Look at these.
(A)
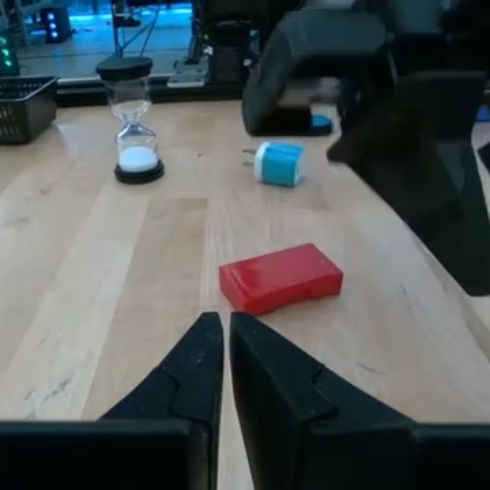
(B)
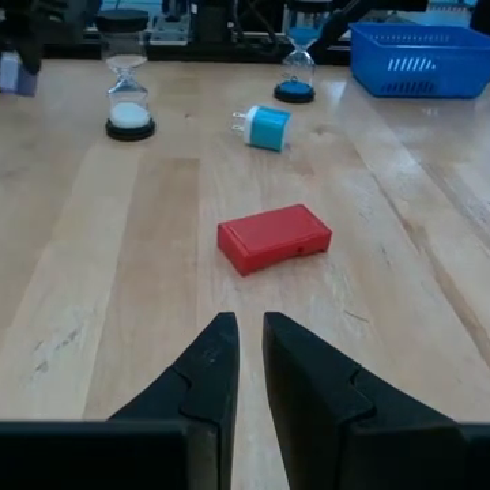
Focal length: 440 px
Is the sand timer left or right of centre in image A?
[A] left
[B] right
A

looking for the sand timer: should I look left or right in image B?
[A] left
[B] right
A

